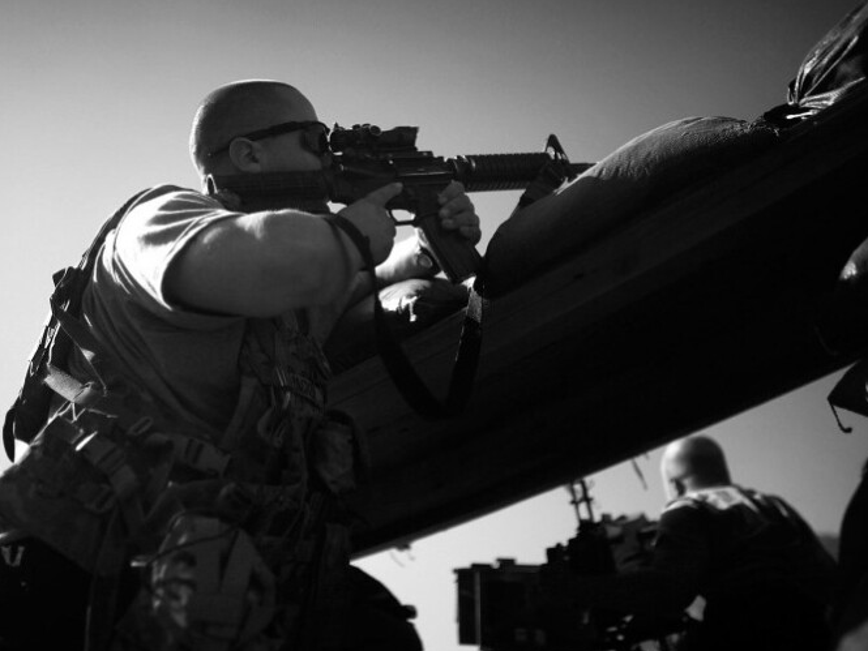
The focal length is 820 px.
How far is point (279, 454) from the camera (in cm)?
98.6
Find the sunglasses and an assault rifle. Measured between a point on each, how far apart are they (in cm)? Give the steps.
Sunglasses: at (307, 137), depth ~ 129.7 cm
Assault rifle: at (418, 179), depth ~ 138.1 cm
Gap in the image plane ~ 18.4 cm
Depth gap = 138.1 - 129.7 = 8.4 cm
Distance = sqrt(gap in the image plane**2 + depth gap**2) = sqrt(18.4**2 + 8.4**2) = 20.2 cm
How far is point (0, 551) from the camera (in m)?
0.917
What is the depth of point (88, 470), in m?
0.918
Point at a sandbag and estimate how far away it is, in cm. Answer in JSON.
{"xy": [620, 192], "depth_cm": 112.4}
